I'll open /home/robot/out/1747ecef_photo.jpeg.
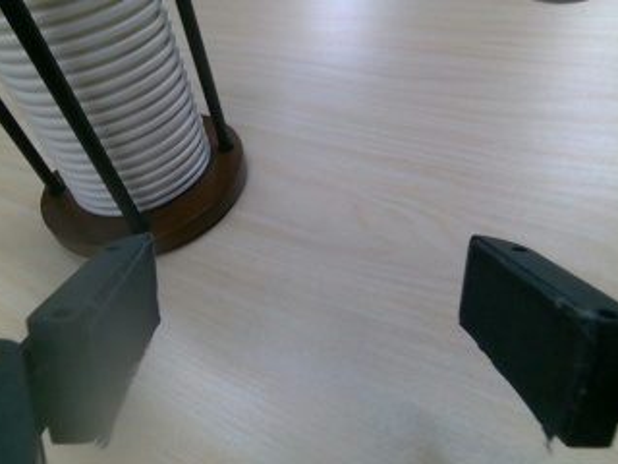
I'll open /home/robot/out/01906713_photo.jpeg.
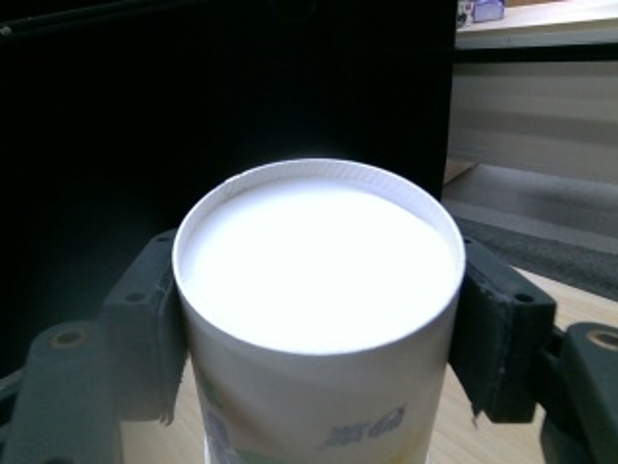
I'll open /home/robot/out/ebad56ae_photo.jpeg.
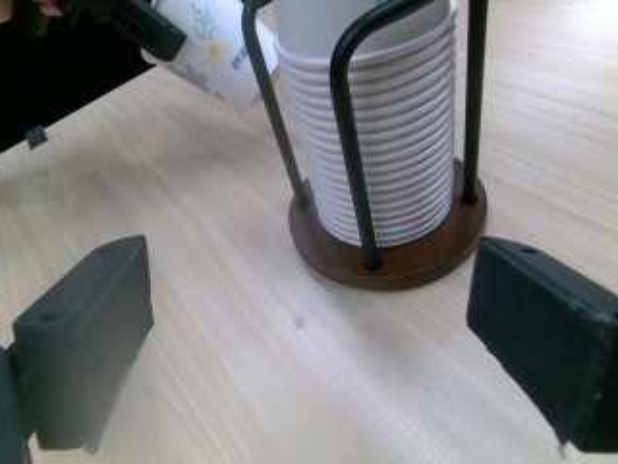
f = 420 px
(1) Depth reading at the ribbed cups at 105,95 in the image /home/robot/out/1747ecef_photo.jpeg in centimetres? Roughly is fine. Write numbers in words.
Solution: Fifteen centimetres.
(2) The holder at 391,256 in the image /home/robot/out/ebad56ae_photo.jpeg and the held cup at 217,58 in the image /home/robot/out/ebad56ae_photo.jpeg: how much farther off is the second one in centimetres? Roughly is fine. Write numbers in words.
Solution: Four centimetres.
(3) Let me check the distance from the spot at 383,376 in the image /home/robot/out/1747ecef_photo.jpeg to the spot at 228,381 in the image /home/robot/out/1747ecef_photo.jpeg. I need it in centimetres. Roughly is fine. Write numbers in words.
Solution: Five centimetres.
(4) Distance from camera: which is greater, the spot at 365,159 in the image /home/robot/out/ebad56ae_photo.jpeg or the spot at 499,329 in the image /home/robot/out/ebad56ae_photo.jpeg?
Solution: The spot at 365,159 in the image /home/robot/out/ebad56ae_photo.jpeg.
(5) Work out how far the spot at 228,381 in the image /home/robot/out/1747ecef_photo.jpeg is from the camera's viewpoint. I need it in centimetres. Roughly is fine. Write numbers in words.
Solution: Fifteen centimetres.
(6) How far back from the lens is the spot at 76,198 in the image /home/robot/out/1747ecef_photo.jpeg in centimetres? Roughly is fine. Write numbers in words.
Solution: Nineteen centimetres.
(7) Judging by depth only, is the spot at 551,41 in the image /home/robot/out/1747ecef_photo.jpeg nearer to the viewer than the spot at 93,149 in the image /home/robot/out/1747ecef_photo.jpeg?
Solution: Nope.
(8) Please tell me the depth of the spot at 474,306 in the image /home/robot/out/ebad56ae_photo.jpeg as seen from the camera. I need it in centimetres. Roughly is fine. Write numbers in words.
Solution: Ten centimetres.
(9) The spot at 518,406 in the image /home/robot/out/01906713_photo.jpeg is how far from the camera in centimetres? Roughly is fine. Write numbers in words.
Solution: Eight centimetres.
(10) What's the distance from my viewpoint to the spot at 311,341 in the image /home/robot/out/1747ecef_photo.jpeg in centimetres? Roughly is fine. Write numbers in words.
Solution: Fifteen centimetres.
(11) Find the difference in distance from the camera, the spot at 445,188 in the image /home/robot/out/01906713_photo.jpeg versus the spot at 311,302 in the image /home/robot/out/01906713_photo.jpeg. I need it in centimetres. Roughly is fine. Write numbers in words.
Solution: Two hundred seven centimetres.
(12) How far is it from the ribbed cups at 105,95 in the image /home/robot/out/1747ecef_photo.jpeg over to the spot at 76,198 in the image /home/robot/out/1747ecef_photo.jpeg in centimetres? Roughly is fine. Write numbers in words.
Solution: Seven centimetres.
